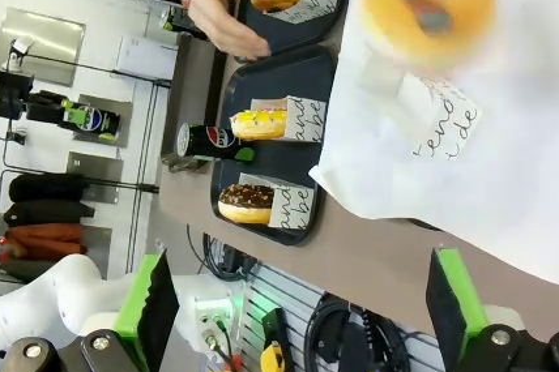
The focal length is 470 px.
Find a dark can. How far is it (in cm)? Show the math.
Location: (200, 141)
Edge pixels: (177, 138), (253, 150)
Size in pixels = sqrt((253 - 177)**2 + (150 - 138)**2) = 77 px
Real size ~ 11.9 cm
Depth = focal length * real size / size in pixels = 470 * 11.9 / 77 = 72.6 cm
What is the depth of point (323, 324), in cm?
73.2
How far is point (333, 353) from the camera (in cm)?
70.3
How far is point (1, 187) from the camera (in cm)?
325.0
